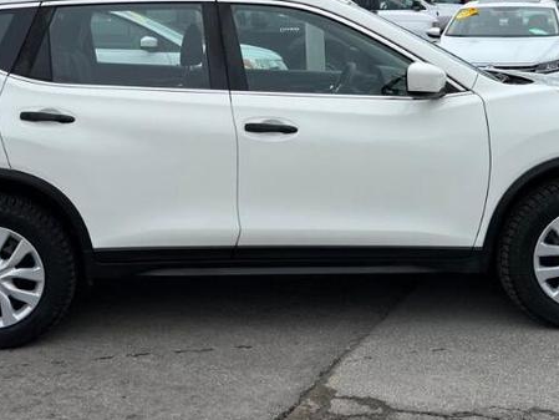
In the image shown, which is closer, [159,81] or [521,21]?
[159,81]

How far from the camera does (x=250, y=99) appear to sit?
4274mm

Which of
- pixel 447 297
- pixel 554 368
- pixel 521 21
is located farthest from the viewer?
pixel 521 21

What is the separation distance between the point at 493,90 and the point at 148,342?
7.17 ft

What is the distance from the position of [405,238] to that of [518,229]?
0.57 m

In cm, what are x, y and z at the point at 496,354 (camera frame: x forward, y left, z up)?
(427, -104, -69)

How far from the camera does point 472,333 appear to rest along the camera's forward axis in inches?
179

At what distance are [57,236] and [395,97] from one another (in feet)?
5.95

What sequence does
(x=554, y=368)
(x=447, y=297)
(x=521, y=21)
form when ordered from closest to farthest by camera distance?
(x=554, y=368), (x=447, y=297), (x=521, y=21)

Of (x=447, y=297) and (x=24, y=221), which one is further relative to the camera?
(x=447, y=297)

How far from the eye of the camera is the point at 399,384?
398 cm

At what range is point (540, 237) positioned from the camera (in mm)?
4414

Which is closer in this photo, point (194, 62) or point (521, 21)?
point (194, 62)

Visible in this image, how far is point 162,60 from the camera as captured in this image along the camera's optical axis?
4.36 metres

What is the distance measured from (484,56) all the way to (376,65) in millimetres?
7517

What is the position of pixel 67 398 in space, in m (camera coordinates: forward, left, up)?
(3.91, 0.95, -0.84)

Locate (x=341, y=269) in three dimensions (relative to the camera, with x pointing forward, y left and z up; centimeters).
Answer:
(443, -31, -30)

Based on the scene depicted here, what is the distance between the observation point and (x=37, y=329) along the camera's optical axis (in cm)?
440

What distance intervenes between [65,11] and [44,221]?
107 centimetres

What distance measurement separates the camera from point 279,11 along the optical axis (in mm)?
4392

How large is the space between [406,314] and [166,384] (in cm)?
147

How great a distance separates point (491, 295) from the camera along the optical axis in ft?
16.8

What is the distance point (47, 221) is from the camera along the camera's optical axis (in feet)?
14.1
